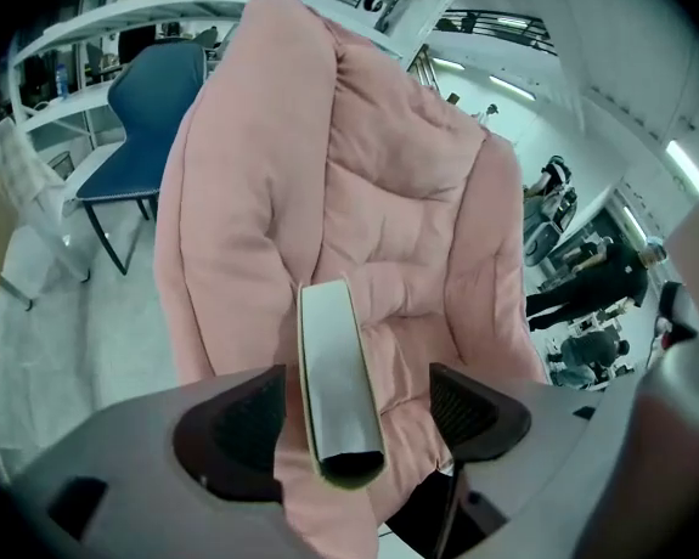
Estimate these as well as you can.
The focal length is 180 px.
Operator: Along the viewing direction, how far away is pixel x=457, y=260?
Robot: The photo places pixel x=457, y=260 at a depth of 40.5 centimetres.
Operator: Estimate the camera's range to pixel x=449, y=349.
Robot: The camera is separated from pixel x=449, y=349 by 40.3 centimetres.
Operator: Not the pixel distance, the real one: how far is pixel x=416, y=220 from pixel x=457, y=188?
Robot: As the crow flies, pixel x=416, y=220 to pixel x=457, y=188 is 12.8 centimetres.
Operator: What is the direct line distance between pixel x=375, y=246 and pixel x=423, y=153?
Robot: The distance from pixel x=375, y=246 to pixel x=423, y=153 is 17.9 centimetres.
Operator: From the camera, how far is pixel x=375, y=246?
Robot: Pixel x=375, y=246 is at a depth of 31.9 centimetres.
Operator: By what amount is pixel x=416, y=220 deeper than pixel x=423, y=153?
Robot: Seen from the camera, pixel x=416, y=220 lies further off than pixel x=423, y=153 by about 9.6 centimetres.
